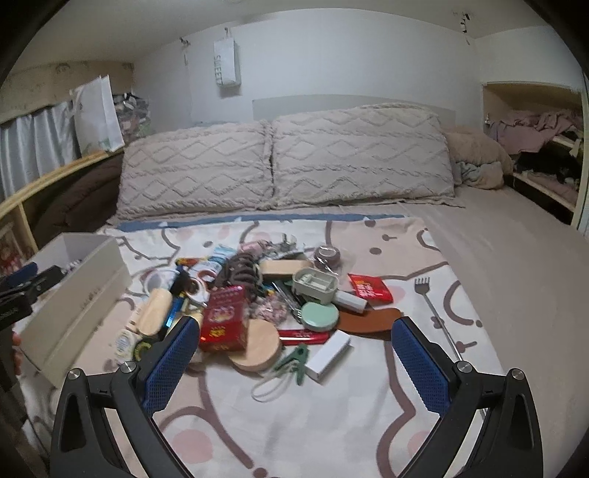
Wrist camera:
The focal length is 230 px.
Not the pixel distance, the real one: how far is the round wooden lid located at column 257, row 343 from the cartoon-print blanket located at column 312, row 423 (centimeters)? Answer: 11.1 centimeters
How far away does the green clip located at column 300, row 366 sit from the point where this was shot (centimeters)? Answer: 23.1 centimeters
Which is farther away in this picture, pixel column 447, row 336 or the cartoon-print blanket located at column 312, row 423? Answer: pixel column 447, row 336
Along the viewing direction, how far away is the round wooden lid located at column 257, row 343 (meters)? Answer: 0.247 meters
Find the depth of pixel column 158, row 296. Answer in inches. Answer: 12.0 inches
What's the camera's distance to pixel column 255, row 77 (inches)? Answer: 36.7 inches
